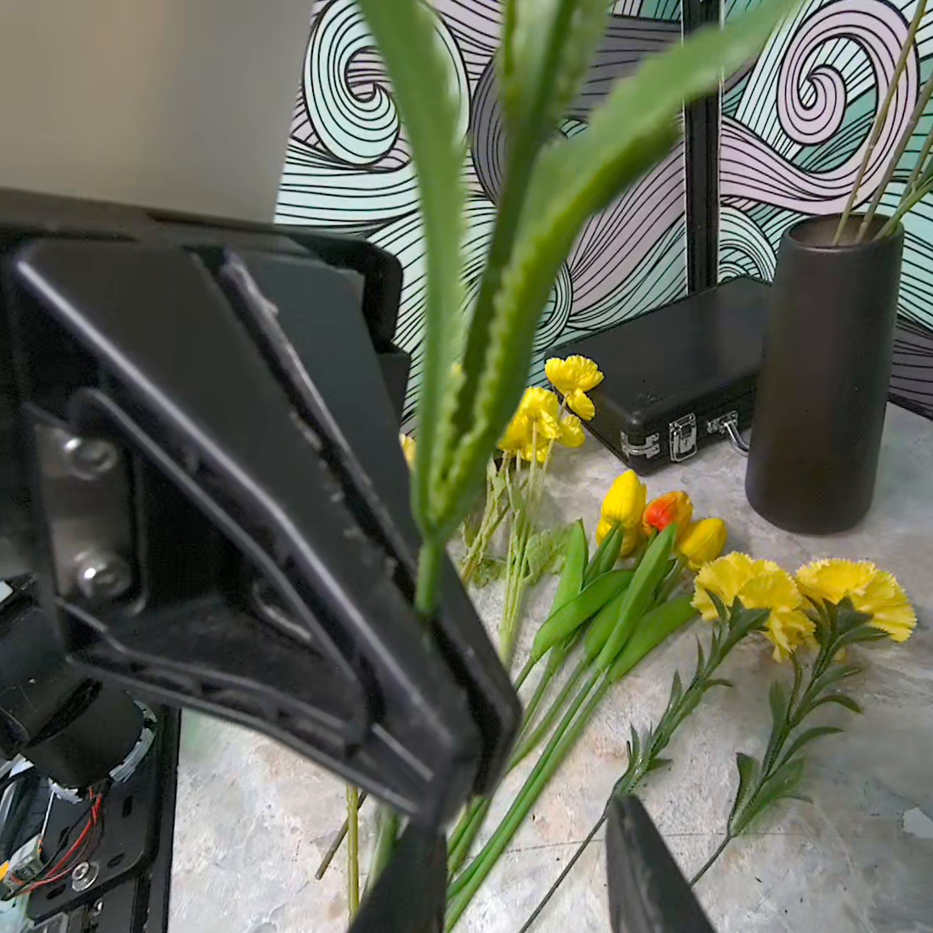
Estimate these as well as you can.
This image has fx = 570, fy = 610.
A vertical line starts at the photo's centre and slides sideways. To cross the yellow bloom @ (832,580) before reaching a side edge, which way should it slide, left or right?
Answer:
right
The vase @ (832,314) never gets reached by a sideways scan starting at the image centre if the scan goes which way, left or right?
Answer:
left
